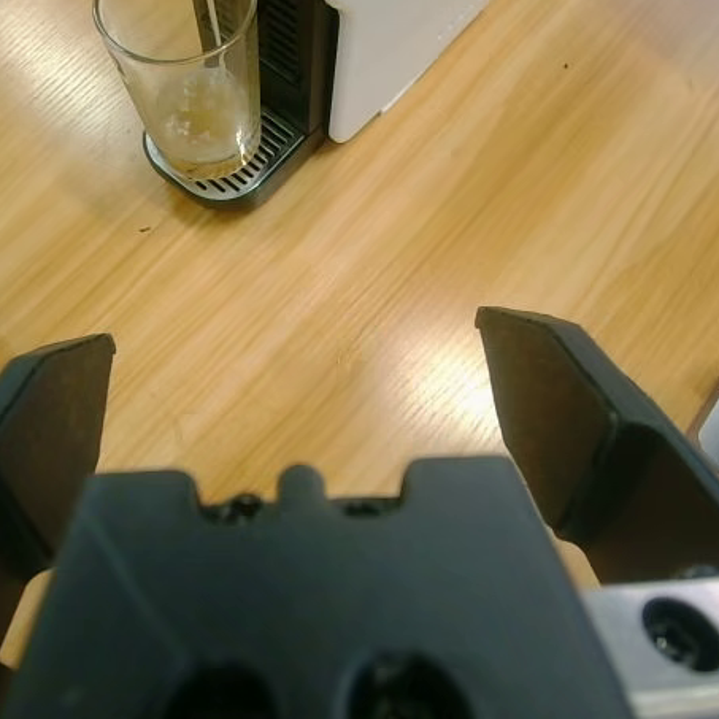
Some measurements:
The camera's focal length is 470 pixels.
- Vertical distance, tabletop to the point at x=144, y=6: 8.7 centimeters
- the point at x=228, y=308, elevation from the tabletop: 0.0 centimeters
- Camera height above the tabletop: 27.1 centimeters
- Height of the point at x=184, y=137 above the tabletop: 5.9 centimeters
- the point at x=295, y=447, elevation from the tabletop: 0.0 centimeters
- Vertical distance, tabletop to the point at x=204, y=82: 9.3 centimeters
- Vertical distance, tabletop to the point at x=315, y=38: 8.9 centimeters
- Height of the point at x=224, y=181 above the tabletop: 2.5 centimeters
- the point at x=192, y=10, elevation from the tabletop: 6.9 centimeters
